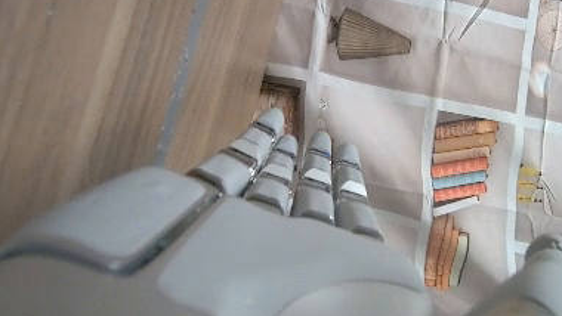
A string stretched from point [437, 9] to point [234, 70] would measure 34.2 cm.
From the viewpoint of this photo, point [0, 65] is 13.5 cm away.
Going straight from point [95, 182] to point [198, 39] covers 12.4 cm.
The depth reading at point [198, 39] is 27.2 cm.
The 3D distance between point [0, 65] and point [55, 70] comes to 2.2 cm.
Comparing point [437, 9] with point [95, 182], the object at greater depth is point [437, 9].
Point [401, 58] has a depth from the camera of 49.4 cm.
